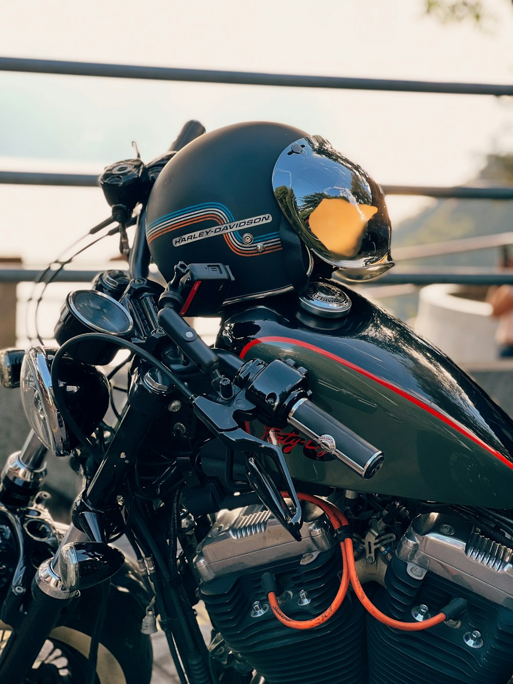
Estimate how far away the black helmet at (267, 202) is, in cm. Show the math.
Edge pixels: (145, 214), (389, 214)
Actual size ≈ 31.3 cm
Apparent size = 389 - 145 = 244 px
Focal length ≈ 1930 px
Distance = focal length × actual size / apparent size = 1930 × 31.3 / 244 = 247.6 cm
